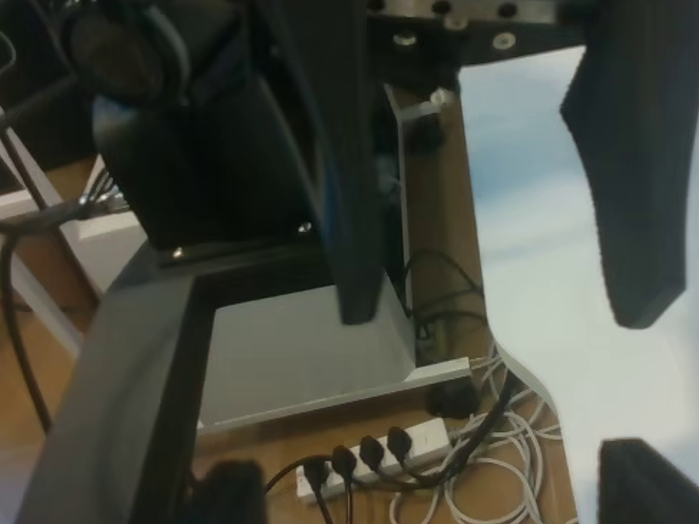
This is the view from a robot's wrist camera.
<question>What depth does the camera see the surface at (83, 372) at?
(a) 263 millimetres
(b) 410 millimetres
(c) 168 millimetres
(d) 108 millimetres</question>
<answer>(b)</answer>
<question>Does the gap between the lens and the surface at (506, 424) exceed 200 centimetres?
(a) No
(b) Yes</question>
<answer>(a)</answer>
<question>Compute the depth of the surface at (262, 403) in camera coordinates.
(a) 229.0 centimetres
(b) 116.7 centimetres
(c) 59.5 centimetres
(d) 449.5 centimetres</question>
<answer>(b)</answer>
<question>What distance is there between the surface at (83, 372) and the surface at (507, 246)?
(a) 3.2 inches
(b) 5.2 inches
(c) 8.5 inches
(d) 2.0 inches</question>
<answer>(c)</answer>
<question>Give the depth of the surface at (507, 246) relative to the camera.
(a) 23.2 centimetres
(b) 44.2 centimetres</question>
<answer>(b)</answer>
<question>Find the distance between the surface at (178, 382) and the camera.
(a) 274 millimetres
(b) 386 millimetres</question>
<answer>(b)</answer>
